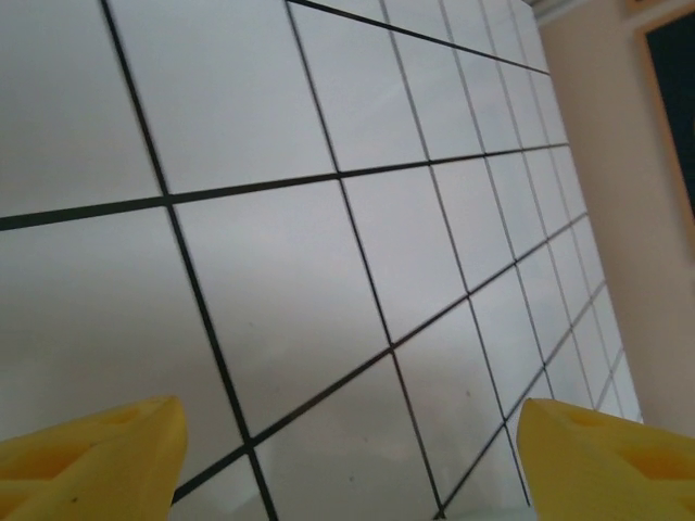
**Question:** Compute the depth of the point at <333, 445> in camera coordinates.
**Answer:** The camera is 19.9 cm from the point at <333, 445>.

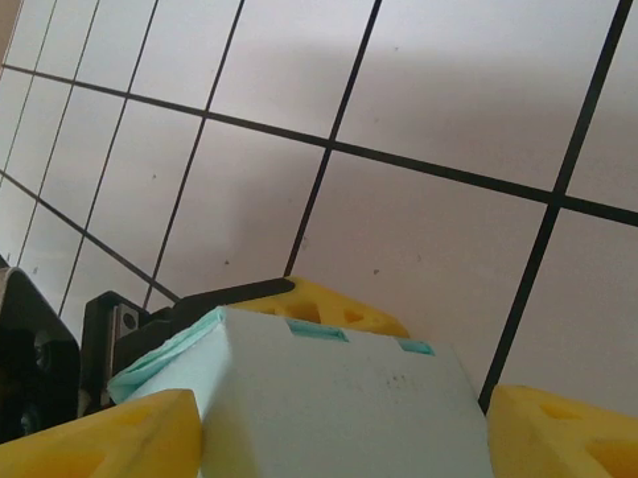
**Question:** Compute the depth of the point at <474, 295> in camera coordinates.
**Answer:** The camera is 17.2 cm from the point at <474, 295>.

